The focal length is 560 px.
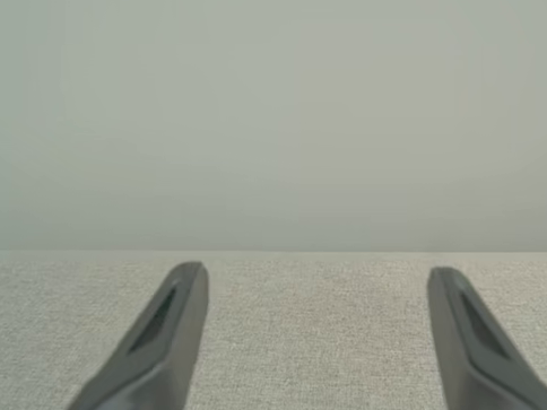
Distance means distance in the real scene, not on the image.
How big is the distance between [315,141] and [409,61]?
13.7 centimetres

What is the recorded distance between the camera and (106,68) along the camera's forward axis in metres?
0.668

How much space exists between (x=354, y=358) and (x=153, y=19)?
45.7 cm

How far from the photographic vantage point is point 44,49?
0.674m

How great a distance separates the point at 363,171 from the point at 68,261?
339 millimetres

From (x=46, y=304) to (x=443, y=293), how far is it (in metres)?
0.388

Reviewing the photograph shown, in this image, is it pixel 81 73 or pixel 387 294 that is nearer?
pixel 387 294

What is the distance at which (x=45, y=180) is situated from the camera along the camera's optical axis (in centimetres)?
75.8

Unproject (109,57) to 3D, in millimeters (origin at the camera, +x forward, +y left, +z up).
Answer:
(661, 191, 172)

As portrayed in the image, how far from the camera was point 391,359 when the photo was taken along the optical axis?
33.1 centimetres

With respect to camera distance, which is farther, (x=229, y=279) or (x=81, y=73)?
(x=81, y=73)

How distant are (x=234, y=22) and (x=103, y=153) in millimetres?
245

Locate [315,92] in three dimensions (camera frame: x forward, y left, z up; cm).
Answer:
(62.4, -4.8, 12.5)

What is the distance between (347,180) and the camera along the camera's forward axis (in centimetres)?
66.2

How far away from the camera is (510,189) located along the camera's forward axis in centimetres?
62.2

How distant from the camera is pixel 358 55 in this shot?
23.50 inches

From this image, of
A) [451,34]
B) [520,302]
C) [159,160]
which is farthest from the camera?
[159,160]

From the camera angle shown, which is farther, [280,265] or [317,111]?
[317,111]

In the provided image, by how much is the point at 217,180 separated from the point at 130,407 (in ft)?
2.059

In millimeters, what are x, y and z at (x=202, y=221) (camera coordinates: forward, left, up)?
(731, 92, -23)

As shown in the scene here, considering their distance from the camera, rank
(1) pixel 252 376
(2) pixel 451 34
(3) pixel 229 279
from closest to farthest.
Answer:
1. (1) pixel 252 376
2. (3) pixel 229 279
3. (2) pixel 451 34

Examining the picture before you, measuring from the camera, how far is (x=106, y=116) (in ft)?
2.287

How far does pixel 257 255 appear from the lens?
1.585 feet
